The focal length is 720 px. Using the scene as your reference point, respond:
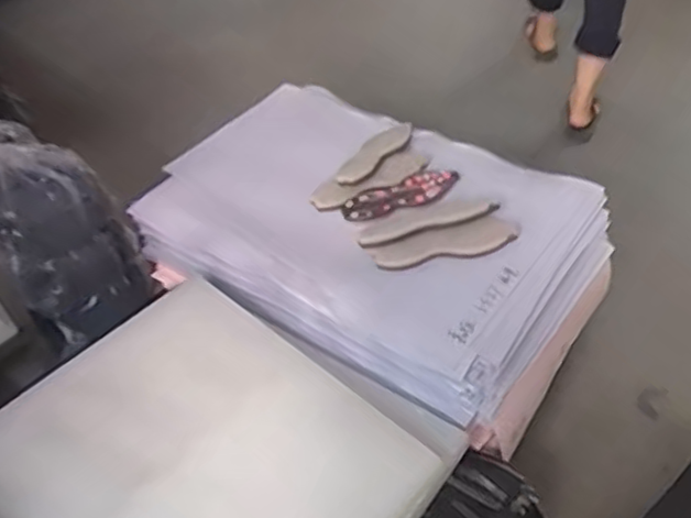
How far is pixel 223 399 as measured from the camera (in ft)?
4.52

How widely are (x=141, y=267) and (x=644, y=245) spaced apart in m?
1.50

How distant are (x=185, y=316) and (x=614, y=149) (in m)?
1.47

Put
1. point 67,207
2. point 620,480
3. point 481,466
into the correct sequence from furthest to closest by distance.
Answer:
1. point 67,207
2. point 620,480
3. point 481,466

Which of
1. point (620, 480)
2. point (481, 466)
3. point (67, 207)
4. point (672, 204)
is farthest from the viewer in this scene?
point (672, 204)

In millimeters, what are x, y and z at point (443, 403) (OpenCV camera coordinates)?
(181, 258, 1288)

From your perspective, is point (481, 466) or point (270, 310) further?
point (270, 310)

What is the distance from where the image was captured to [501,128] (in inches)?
86.84

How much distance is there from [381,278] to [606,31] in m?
1.27

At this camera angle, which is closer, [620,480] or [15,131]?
[620,480]

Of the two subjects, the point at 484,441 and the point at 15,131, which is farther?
the point at 15,131

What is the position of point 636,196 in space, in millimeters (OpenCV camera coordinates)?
(945, -203, 2208)

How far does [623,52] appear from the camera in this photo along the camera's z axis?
7.000 ft

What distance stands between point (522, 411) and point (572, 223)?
40.0 cm

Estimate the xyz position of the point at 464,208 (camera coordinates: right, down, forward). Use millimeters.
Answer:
(254, -106, 1486)

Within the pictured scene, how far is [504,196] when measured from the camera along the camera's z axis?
1538 millimetres

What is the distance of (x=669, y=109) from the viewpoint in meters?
2.14

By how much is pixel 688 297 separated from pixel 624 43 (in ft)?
2.73

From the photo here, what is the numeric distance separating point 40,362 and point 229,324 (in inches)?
19.79

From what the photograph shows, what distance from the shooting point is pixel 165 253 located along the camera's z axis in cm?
167.5

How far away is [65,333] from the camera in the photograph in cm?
172.4

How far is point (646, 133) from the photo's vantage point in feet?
7.14

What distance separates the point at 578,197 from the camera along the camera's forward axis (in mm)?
1488
